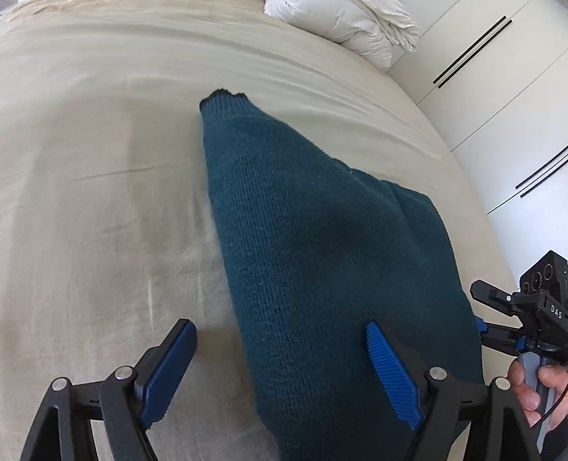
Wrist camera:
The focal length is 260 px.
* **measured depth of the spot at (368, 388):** 10.5 cm
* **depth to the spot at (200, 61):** 25.3 cm
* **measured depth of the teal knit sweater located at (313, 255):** 12.6 cm
